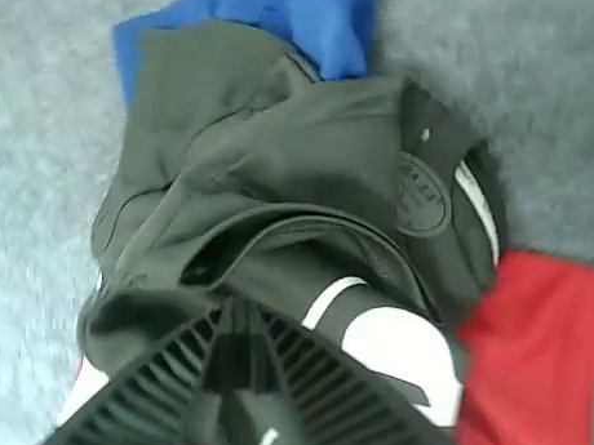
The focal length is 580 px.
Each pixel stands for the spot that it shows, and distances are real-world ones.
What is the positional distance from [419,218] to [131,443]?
14.8 cm

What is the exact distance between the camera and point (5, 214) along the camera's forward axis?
1.095 feet

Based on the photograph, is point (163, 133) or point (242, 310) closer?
point (242, 310)

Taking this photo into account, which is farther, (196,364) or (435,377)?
(435,377)

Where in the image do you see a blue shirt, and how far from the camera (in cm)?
[284,3], 25.0 cm

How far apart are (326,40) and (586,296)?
0.139 m

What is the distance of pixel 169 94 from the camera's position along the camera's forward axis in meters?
0.267

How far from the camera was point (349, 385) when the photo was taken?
10.1 cm

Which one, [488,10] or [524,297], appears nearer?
[524,297]

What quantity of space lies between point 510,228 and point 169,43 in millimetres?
174

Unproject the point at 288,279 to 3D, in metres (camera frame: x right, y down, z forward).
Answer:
(-0.003, 0.019, 0.191)

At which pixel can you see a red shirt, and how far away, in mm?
(530, 357), 218 mm

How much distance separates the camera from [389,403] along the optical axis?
0.314ft

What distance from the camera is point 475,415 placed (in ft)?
0.718

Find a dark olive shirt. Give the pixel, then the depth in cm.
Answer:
(284, 152), 21.1 cm

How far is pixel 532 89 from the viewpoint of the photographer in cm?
23.9

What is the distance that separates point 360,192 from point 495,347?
77 mm

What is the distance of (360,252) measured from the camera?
0.203m

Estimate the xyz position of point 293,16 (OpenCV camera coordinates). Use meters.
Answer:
(-0.001, -0.088, 0.247)

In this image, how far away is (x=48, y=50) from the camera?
1.098 ft
